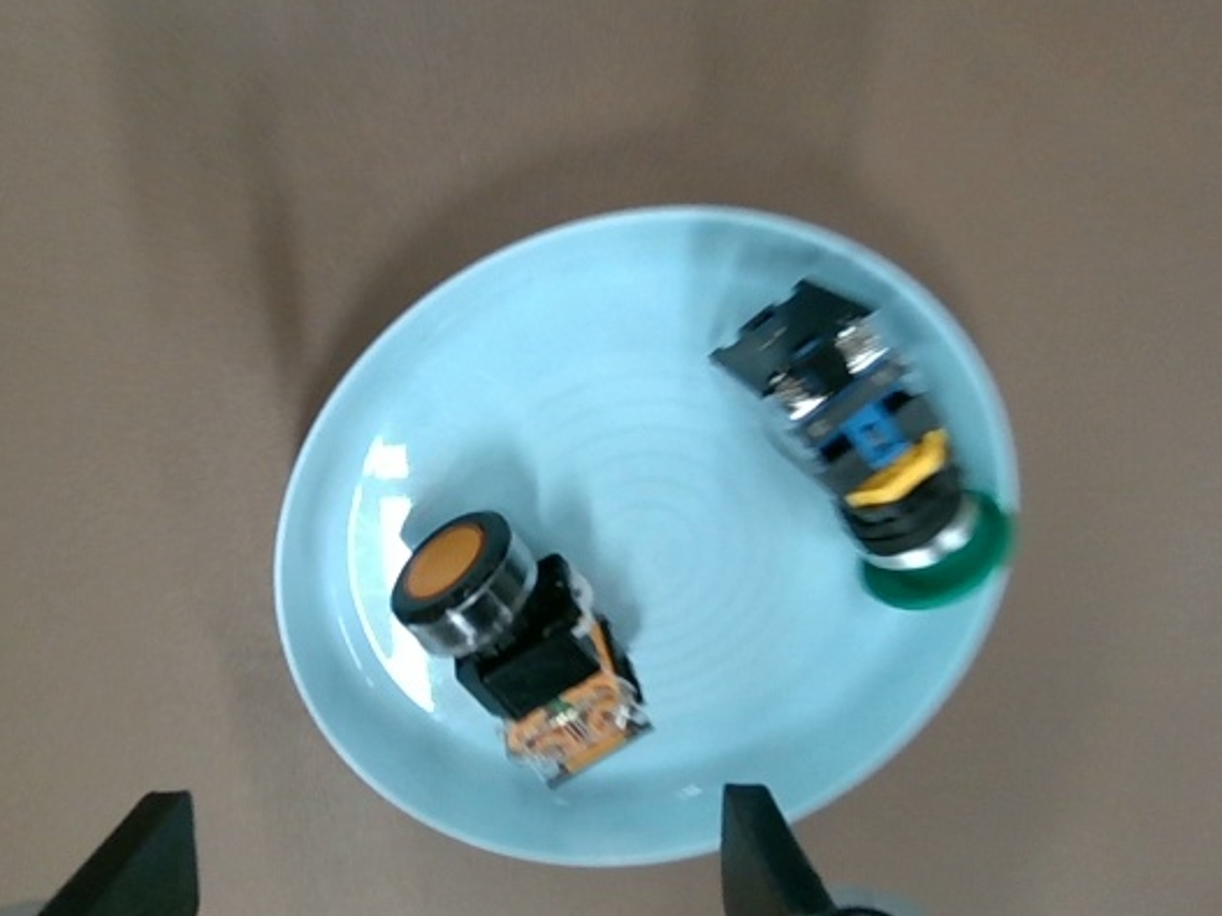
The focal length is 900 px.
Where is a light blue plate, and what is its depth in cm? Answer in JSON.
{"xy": [699, 529], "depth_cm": 23.8}
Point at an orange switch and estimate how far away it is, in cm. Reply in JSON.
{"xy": [511, 648], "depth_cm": 21.6}
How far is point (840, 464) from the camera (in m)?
0.194
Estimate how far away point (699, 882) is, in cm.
29.5
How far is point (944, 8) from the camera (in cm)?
19.4
